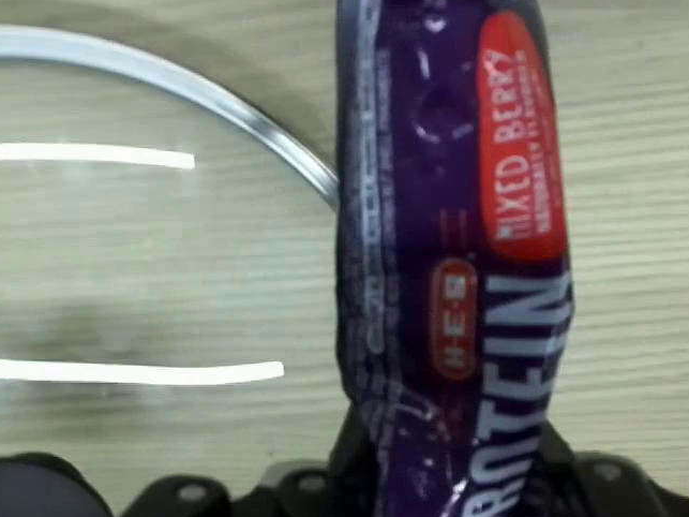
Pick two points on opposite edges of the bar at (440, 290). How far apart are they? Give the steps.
Actual size ≈ 3.7 cm
Opposite edges: (337, 291), (573, 289)
Size in pixels = √((573 - 337)² + (291 - 289)²) = 236 px
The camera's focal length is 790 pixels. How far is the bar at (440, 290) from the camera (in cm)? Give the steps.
Distance from the camera = focal length × actual size / size in pixels = 790 × 3.7 / 236 = 12.4 cm
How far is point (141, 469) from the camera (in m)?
0.313
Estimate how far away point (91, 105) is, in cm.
24.8
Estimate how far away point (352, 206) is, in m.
0.127
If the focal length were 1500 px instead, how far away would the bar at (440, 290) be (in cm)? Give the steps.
Distance from the camera = focal length × actual size / size in pixels = 1500 × 3.7 / 236 = 23.5 cm
